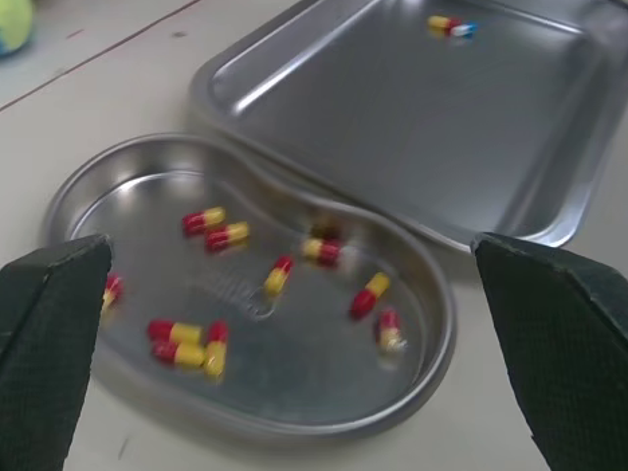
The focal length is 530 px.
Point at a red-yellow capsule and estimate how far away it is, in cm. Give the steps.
Location: (195, 223)
Edge pixels: (182, 227), (225, 215)
Size in pixels = √((225 − 182)² + (227 − 215)²) = 45 px
Physical size ≈ 2.1 cm
Depth = focal length × physical size ÷ size in pixels = 530 × 2.1 ÷ 45 = 24.7 cm
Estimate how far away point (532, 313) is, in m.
0.082
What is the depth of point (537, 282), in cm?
8.0
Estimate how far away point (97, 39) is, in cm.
36.8
